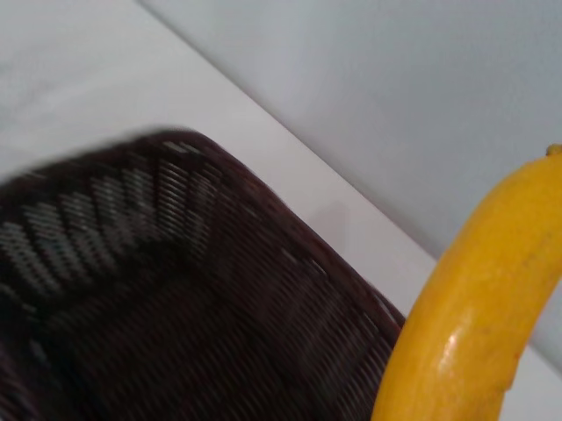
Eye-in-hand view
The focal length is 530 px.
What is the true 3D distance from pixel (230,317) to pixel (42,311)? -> 15.7 cm
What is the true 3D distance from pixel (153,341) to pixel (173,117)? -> 30.6 cm
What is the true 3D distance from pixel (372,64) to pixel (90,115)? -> 33.0 cm
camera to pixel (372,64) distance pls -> 55.6 cm
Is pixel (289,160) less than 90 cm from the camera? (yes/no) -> yes
